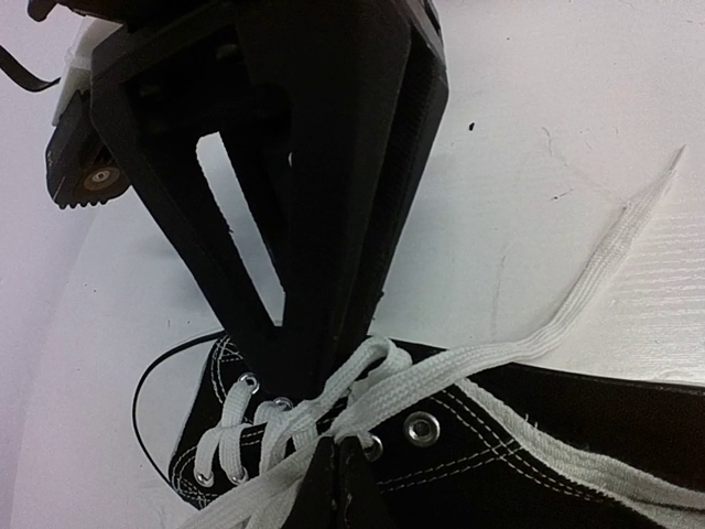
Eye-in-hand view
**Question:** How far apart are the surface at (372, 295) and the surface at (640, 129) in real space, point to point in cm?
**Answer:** 14

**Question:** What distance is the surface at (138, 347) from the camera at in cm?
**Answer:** 25

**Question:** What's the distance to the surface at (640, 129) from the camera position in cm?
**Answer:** 12

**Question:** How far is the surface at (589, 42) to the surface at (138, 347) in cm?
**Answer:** 36

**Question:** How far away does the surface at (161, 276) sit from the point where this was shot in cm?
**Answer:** 27

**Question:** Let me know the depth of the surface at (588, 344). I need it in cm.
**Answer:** 10

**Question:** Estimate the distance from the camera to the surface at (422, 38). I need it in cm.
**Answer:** 7

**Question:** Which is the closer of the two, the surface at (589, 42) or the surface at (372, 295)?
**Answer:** surface at (372, 295)

